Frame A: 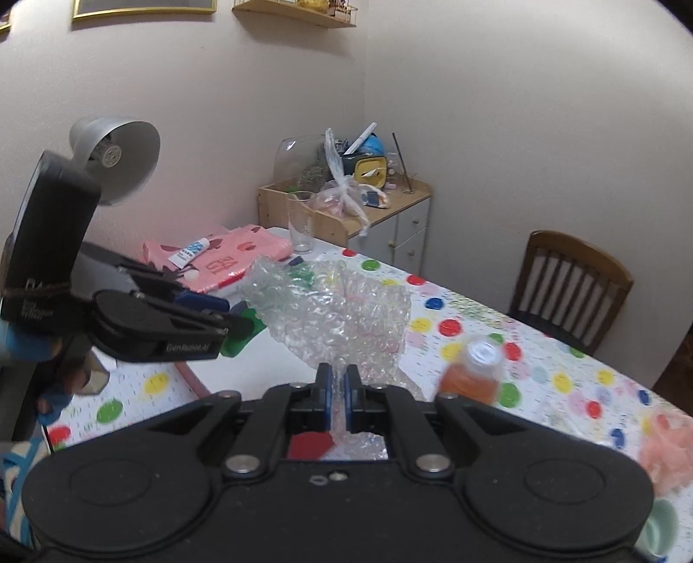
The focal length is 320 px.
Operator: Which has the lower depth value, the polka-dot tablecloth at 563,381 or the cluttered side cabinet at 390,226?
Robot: the polka-dot tablecloth
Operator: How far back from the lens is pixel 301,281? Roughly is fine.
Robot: 19cm
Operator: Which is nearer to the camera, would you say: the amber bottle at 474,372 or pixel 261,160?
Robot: the amber bottle at 474,372
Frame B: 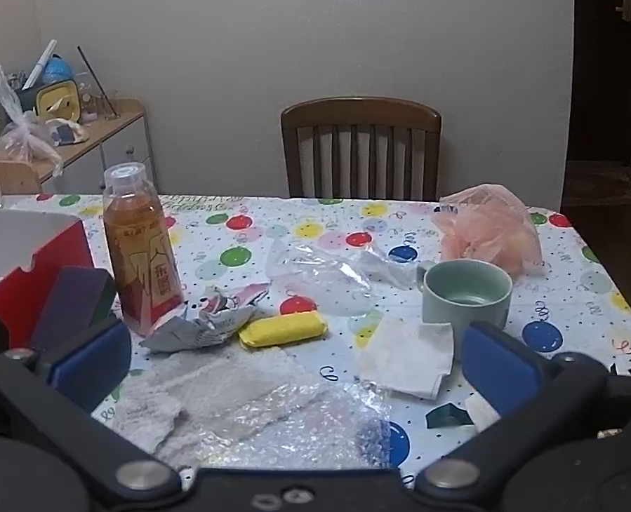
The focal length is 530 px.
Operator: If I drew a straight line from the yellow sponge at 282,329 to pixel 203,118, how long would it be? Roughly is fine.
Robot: 110cm
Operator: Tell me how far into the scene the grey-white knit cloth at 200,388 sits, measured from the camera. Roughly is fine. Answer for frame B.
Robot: 46cm
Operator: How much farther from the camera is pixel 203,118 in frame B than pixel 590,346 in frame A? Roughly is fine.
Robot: 52cm
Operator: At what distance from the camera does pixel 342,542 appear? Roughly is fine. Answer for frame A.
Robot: 4cm
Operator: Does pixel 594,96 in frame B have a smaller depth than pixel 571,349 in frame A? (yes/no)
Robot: no
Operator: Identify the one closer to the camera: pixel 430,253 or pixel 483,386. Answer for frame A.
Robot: pixel 483,386
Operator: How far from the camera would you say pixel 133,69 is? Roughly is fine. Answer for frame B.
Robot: 142cm
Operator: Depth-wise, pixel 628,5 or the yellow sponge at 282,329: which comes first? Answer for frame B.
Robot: the yellow sponge at 282,329
